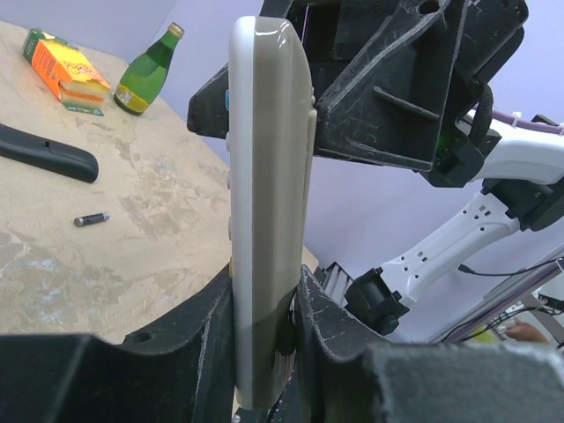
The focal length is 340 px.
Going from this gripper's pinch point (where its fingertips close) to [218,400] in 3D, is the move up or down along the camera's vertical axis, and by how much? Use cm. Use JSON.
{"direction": "down", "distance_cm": 2.6}

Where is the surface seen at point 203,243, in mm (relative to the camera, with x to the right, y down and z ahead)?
(-131, 46, 535)

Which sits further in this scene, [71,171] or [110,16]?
[110,16]

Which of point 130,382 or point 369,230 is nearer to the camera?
point 130,382

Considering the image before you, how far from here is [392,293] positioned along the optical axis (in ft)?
1.658

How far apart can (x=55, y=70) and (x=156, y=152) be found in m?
0.193

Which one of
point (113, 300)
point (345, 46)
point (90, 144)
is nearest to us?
point (345, 46)

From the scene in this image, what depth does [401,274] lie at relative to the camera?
507 millimetres

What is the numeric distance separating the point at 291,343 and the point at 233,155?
0.069 m

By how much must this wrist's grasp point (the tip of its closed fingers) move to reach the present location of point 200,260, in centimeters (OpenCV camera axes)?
(-11.9, 4.3, 35.4)

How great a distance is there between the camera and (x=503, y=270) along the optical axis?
73.8 cm

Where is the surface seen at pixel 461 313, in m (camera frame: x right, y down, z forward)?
(0.401, 0.229, 0.787)

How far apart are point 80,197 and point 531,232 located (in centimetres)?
82.0

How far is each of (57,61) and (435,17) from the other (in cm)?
58.6

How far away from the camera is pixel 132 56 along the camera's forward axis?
86.5 cm

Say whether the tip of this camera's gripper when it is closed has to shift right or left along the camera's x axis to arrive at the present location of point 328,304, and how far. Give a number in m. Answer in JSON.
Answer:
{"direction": "right", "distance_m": 0.020}

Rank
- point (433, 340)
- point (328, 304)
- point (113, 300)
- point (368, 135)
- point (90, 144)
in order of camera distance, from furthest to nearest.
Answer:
point (433, 340)
point (90, 144)
point (113, 300)
point (368, 135)
point (328, 304)

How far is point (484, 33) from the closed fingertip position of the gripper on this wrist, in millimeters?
205

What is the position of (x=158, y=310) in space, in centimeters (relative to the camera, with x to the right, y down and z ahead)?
(-14.5, 10.8, 38.4)

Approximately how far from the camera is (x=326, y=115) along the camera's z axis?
0.334 ft

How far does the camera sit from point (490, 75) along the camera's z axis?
0.257 m

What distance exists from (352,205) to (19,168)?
625mm

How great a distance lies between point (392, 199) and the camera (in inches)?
30.81

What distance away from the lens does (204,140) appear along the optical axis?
2.820 ft

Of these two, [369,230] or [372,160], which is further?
[369,230]

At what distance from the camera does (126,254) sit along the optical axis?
40.9 centimetres
